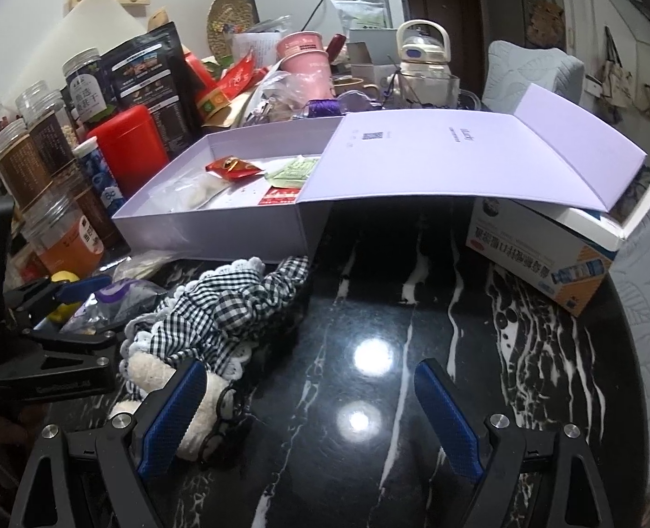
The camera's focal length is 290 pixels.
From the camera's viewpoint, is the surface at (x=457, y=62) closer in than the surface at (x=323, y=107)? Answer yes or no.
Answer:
No.
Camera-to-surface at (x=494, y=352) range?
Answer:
15.4 centimetres.
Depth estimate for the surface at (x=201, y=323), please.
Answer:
14.7 centimetres.
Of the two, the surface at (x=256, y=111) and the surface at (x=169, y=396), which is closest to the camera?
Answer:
The surface at (x=169, y=396).
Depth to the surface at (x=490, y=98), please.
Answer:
59.1 centimetres.
